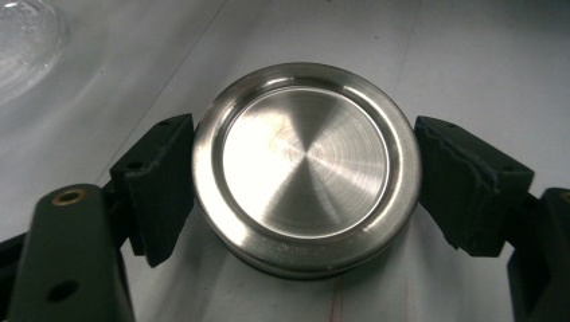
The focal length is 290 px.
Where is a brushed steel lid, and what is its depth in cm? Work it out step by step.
Position in the image: (307, 171)
Edges: (207, 217), (405, 118)
Apparent size = √((405 - 207)² + (217 - 118)²) = 221 px
Physical size ≈ 6.5 cm
Distance from the camera = focal length · physical size / apparent size = 290 · 6.5 / 221 = 8.5 cm
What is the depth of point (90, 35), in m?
0.134
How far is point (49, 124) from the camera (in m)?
0.115
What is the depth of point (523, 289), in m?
0.064
